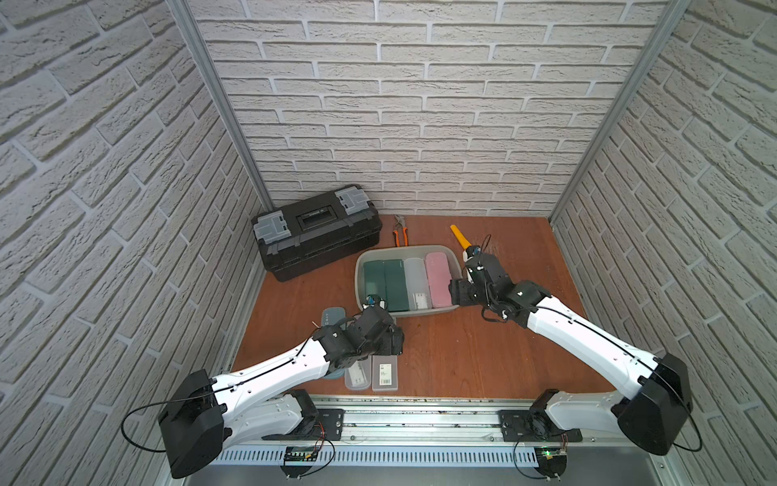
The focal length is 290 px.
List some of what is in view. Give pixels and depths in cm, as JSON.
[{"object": "dark green flat pencil case", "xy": [396, 292], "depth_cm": 97.9}, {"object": "clear frosted pencil case", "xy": [417, 291], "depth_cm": 99.9}, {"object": "orange-handled pliers", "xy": [400, 225], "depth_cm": 119.9}, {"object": "black plastic toolbox", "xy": [297, 241], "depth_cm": 93.0}]
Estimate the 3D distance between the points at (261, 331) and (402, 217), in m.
0.67
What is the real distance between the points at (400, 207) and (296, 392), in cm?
78.8
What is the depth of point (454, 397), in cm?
81.2
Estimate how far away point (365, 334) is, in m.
0.60
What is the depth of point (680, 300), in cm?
70.3
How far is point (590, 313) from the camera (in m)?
1.02
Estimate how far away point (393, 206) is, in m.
1.23
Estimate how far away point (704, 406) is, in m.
0.65
